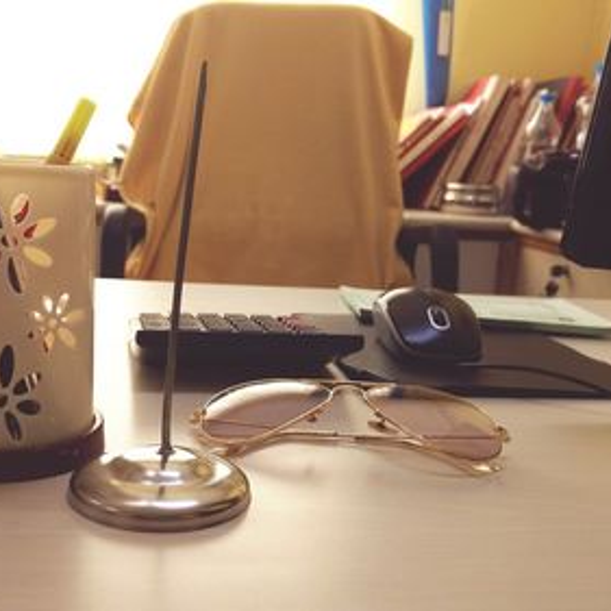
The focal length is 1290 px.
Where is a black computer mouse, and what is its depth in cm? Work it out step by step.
Position in the image: (427, 325)
Edge pixels: (372, 309), (479, 340)
Size in pixels = √((479 - 372)² + (340 - 309)²) = 111 px
Actual size ≈ 6.2 cm
Distance = focal length × actual size / size in pixels = 1290 × 6.2 / 111 = 72.1 cm
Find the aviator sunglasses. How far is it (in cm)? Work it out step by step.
Position in the image: (388, 422)
Edge pixels: (196, 409), (505, 431)
Size in pixels = √((505 - 196)² + (431 - 409)²) = 310 px
Actual size ≈ 14.1 cm
Distance = focal length × actual size / size in pixels = 1290 × 14.1 / 310 = 58.7 cm
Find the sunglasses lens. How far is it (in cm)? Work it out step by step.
Position in the image: (440, 420)
Edge pixels: (370, 390), (501, 446)
Size in pixels = √((501 - 370)² + (446 - 390)²) = 142 px
Actual size ≈ 6.4 cm
Distance = focal length × actual size / size in pixels = 1290 × 6.4 / 142 = 58.1 cm
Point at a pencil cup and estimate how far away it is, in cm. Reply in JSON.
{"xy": [3, 309], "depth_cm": 49.9}
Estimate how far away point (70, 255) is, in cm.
51.3
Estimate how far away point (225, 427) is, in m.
0.578
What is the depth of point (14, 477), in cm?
50.4
